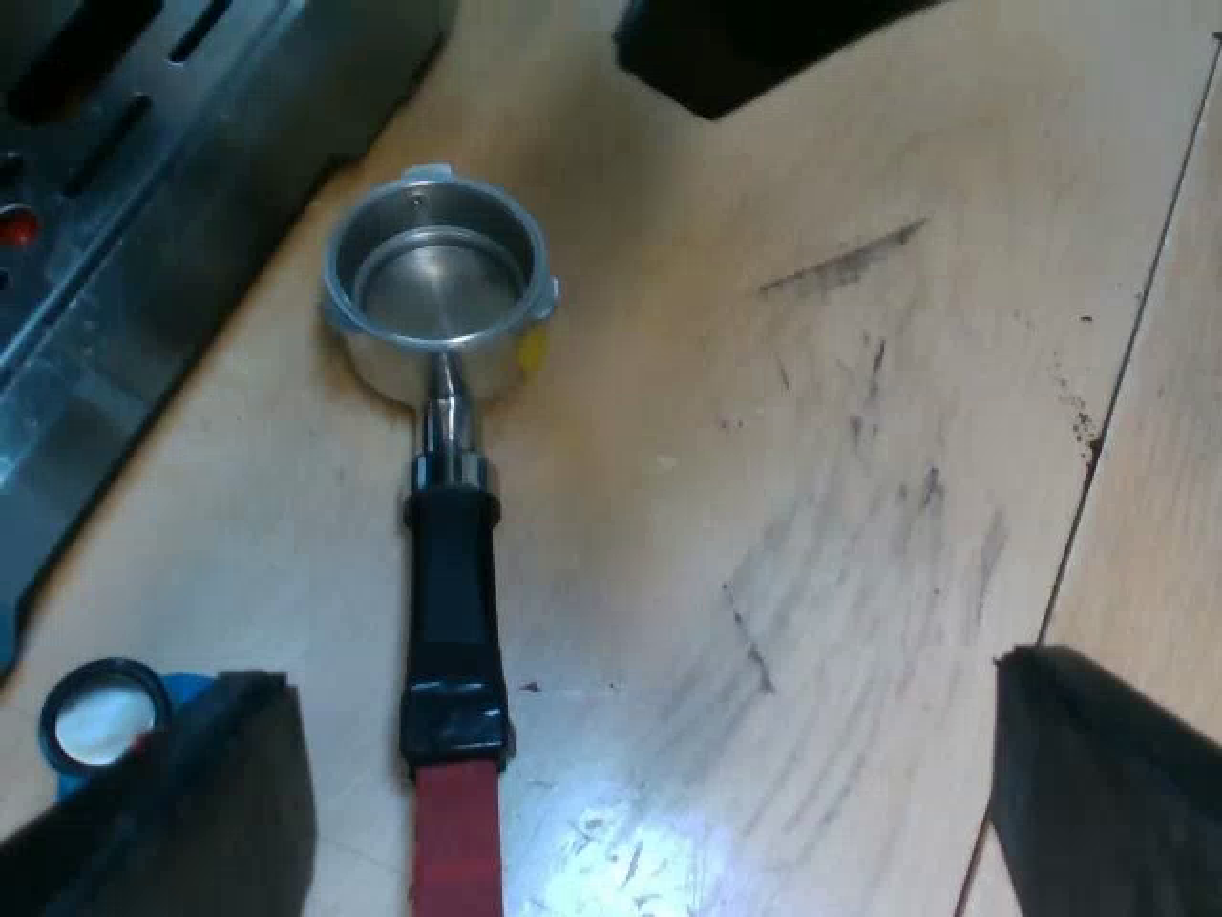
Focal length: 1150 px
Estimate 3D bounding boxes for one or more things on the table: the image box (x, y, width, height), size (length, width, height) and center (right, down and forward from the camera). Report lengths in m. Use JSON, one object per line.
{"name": "metal portafilter", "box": [323, 164, 235, 610], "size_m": [0.161, 0.058, 0.042], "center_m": [-0.046, 0.000, 0.309]}

